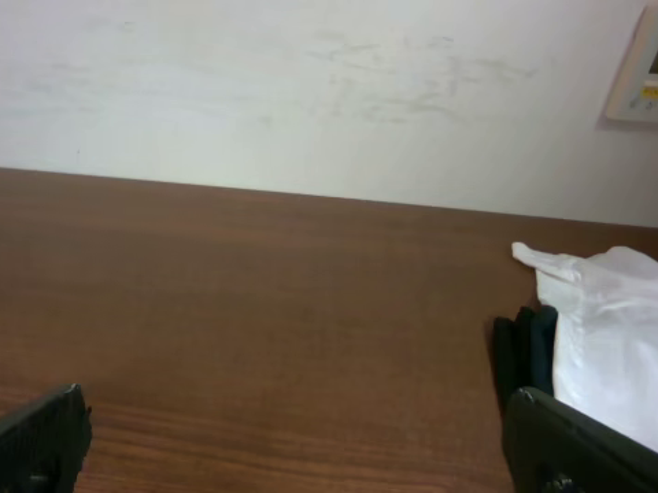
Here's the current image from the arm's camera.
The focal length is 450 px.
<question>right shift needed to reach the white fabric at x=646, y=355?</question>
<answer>Yes.</answer>
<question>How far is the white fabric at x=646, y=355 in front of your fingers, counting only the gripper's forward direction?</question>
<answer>194 millimetres.</answer>
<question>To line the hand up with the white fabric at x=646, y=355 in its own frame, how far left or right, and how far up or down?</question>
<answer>Right 259 millimetres and down 140 millimetres.</answer>
